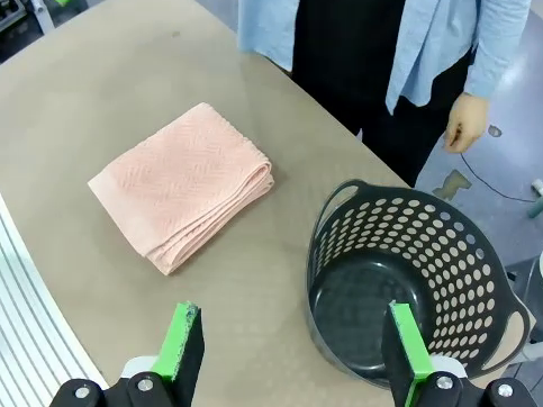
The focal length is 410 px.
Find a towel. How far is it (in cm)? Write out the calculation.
Position in the image: (178, 186)
Endpoints: (122, 232), (239, 134)
Apparent span = sqrt((239 - 122)**2 + (232 - 134)**2) = 153 px
Real span ~ 24.4 cm
Distance = focal length * real span / apparent span = 410 * 24.4 / 153 = 65.4 cm
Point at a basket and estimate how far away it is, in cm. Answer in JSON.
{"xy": [392, 244], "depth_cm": 58.7}
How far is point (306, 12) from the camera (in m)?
0.68
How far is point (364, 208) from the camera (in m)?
0.50
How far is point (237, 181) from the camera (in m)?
0.62
